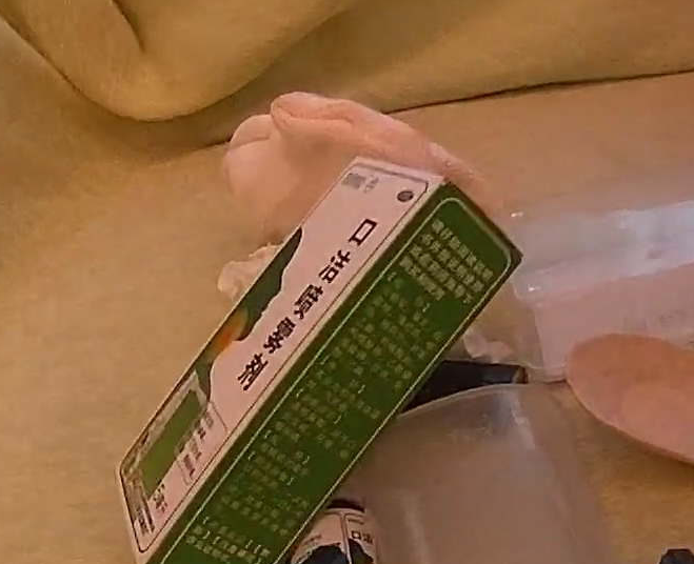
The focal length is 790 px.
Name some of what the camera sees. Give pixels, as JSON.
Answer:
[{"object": "clear flat case", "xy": [666, 269]}]

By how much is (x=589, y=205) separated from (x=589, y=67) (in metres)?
0.13

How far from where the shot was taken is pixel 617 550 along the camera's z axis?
167 millimetres

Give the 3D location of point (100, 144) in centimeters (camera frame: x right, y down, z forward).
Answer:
(-15.0, -8.5, 45.6)

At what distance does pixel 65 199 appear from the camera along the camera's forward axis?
1.422 ft

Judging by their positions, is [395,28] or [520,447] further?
[395,28]

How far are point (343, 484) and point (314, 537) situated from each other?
0.01m

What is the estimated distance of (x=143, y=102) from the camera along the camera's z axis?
449mm

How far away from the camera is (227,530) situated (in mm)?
174

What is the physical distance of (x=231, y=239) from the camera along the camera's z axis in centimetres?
35.3

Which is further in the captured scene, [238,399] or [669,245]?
[669,245]

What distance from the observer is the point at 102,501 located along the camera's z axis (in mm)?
242

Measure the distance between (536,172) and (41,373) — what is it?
223mm

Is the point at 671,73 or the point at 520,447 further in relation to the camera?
the point at 671,73

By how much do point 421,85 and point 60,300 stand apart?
21.4 centimetres

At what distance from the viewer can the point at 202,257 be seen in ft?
1.13

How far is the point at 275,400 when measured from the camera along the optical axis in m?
0.17

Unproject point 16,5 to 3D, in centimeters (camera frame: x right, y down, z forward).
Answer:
(-19.5, -16.1, 40.6)
